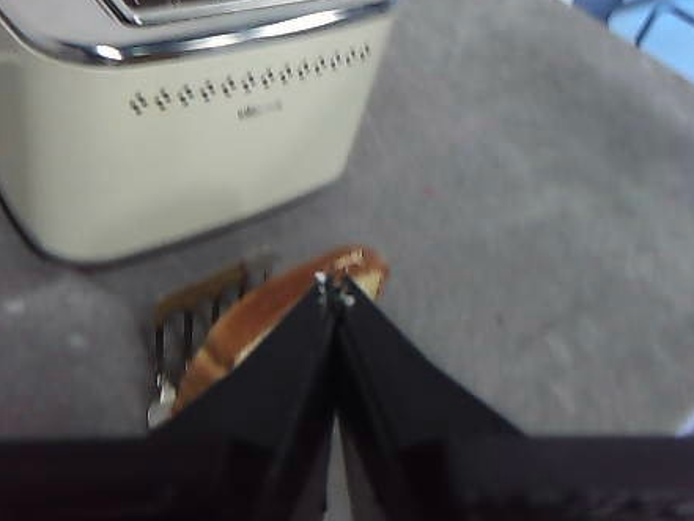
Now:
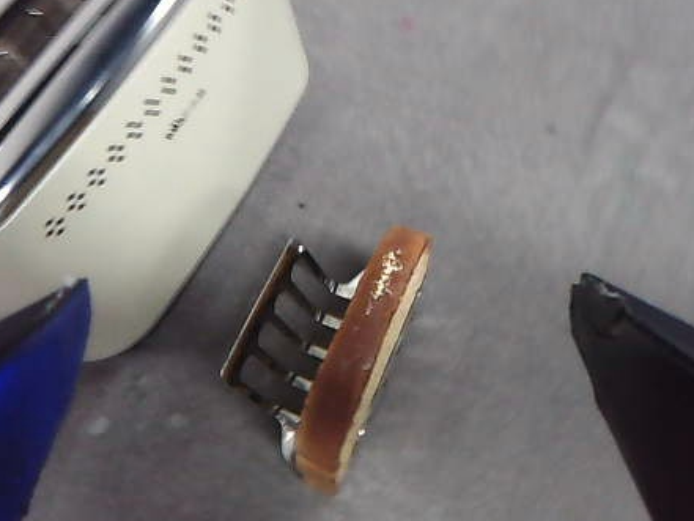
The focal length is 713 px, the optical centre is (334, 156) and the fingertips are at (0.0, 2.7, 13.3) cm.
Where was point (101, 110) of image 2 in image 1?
[222, 55]
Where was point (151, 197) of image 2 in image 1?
[199, 149]
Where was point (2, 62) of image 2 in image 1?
out of view
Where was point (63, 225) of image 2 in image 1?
[144, 110]
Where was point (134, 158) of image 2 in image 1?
[213, 107]
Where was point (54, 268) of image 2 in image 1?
[113, 135]
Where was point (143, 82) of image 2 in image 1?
[256, 60]
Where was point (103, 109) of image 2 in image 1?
[223, 55]
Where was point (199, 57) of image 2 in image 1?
[295, 79]
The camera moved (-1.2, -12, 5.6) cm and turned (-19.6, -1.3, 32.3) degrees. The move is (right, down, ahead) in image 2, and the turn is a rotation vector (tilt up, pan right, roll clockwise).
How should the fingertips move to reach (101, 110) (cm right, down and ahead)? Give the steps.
Match in image 1: (222, 55)
Lens distortion: small
With the camera's turn undone = (222, 55) rotated by (19.6, 1.3, -32.3) degrees = (117, -119)
Disparity in y = -119 − 110 = -229 px
Pixels from centre = -119 − 156 = -275 px
Depth = (focal length × move down − pixels from centre × move ahead) ÷ disparity = (713 × (-12) − (-275) × 5.6) ÷ (-229) = (-8556 − (-1540)) ÷ (-229) = -7016 ÷ (-229) = 30.6 cm
Right of the camera = (x − centre x) × depth ÷ focal length = (101 − 334) × 30.6 ÷ 713 = -10.0 cm
Down from the camera = (y − centre y) × depth ÷ focal length = (110 − 156) × 30.6 ÷ 713 = -2.0 cm
From the fingertips = (right, down, depth) − fingertips = (-10.0, -2.0, 30.6) − (0.0, 2.7, 13.3) = (-10.0, -4.7, 17.3) cm
Is that point where the fingertips would close? no
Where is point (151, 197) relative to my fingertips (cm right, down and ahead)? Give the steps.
Match in image 1: (199, 149)
Lens distortion: small
With the camera's turn undone = (199, 149) rotated by (19.6, 1.3, -32.3) degrees = (158, -17)
Disparity in y = -17 − 197 = -214 px
Pixels from centre = -17 − 156 = -173 px
Depth = (focal length × move down − pixels from centre × move ahead) ÷ disparity = (713 × (-12) − (-173) × 5.6) ÷ (-214) = (-8556 − (-968.8)) ÷ (-214) = -7587.2 ÷ (-214) = 35.5 cm
Right of the camera = (x − centre x) × depth ÷ focal length = (151 − 334) × 35.5 ÷ 713 = -9.1 cm
Down from the camera = (y − centre y) × depth ÷ focal length = (197 − 156) × 35.5 ÷ 713 = 2.0 cm
From the fingertips = (right, down, depth) − fingertips = (-9.1, 2.0, 35.5) − (0.0, 2.7, 13.3) = (-9.1, -0.7, 22.2) cm
Is that point where the fingertips would close? no
